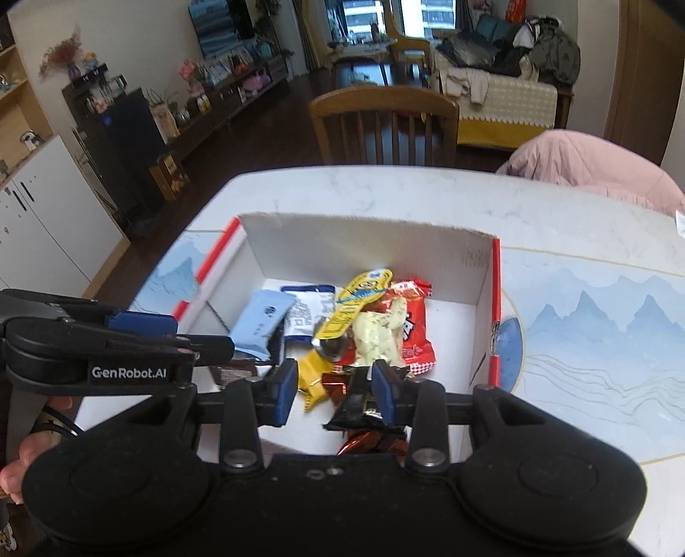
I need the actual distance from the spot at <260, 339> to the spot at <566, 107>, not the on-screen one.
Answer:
About 2.070 meters apart.
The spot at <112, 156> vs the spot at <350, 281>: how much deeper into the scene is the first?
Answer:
The spot at <112, 156> is 1.242 meters farther back.
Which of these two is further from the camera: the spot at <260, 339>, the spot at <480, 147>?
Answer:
The spot at <480, 147>, by depth.
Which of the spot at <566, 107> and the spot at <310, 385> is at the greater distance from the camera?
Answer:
The spot at <566, 107> is the farther one.
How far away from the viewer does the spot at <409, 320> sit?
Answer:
Looks like 0.309 meters.
